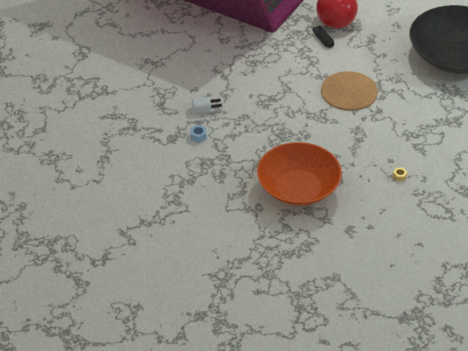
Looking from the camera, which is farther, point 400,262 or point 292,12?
point 292,12

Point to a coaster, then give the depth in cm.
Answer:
[349, 91], 207.1 cm

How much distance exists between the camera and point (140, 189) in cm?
192.1

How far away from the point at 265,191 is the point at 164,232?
175 mm

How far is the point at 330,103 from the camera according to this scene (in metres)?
2.050

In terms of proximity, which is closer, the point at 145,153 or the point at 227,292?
the point at 227,292

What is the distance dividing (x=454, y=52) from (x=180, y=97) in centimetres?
48.8

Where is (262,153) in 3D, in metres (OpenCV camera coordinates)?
(0.047, -0.036, 1.974)

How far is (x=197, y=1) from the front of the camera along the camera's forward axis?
222.8cm

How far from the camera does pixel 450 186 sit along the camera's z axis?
1.919 m

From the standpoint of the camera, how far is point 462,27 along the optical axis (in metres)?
2.170

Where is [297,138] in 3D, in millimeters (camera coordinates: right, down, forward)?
(104, -60, 1997)

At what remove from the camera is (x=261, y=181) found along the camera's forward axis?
6.166 ft

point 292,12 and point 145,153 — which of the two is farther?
point 292,12

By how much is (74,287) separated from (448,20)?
84.7 centimetres

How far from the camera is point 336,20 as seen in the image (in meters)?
2.155

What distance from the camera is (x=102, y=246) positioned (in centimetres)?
183.8

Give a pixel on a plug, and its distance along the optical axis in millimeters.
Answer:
[204, 104], 2027 millimeters

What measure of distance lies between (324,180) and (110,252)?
0.355m
